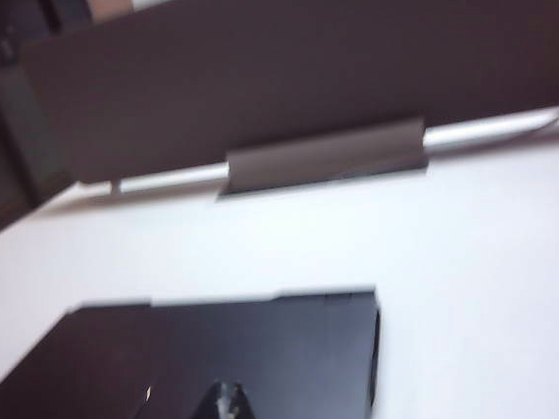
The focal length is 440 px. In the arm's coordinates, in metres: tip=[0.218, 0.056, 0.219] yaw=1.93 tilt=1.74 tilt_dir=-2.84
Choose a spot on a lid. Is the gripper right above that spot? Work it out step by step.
Lid: pixel (271, 352)
Going straight down, the gripper lands: below the image
Offset right in the image ≈ -0.045 m
Offset up in the image ≈ 0.239 m
Image right, in the arm's axes = (cos(yaw), sin(yaw)) = (cos(1.93), sin(1.93)) = (-0.352, 0.936)
Image up, in the arm's axes = (-sin(yaw), cos(yaw)) = (-0.936, -0.352)
Move = offset right × image right + offset up × image up = -0.045 × (-0.352, 0.936) + 0.239 × (-0.936, -0.352) = (-0.208, -0.126) m
Target = tip + move = (0.218, 0.056) + (-0.208, -0.126) = (0.010, -0.070) m
Length of the move = √((-0.208)² + (-0.126)²) = 0.243 m
Lined up (within 0.02 m)? 0.243 ≥ 0.02, so no
